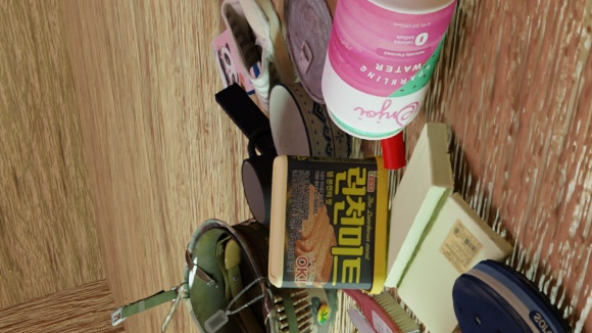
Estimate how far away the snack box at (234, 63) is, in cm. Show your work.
Opposite edges: (220, 33), (250, 95)
True size ≈ 9.0 cm
Apparent size = √((250 - 220)² + (95 - 33)²) = 69 px
Focal length ≈ 940 px
Distance = focal length · true size / apparent size = 940 · 9.0 / 69 = 122.6 cm
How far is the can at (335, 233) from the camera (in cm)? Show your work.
Opposite edges: (328, 158), (328, 288)
True size ≈ 12.5 cm
Apparent size = 288 - 158 = 130 px
Distance = focal length · true size / apparent size = 940 · 12.5 / 130 = 90.4 cm
